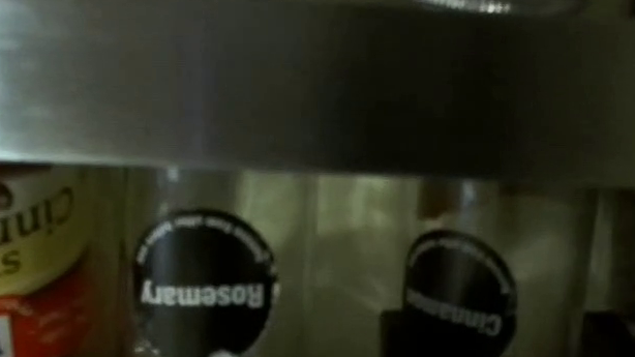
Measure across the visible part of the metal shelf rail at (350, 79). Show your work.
Real span ~ 2.3 cm
Endpoints: (346, 171), (354, 5)
Apparent span = sqrt((354 - 346)**2 + (171 - 5)**2) = 166 px
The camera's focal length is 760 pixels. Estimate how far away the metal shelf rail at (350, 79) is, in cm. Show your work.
Depth = focal length * real span / apparent span = 760 * 2.3 / 166 = 10.5 cm
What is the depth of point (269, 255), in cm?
14.7
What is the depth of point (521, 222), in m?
0.158
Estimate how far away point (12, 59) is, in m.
0.106
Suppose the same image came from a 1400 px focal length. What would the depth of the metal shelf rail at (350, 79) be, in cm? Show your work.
Depth = focal length * real span / apparent span = 1400 * 2.3 / 166 = 19.4 cm
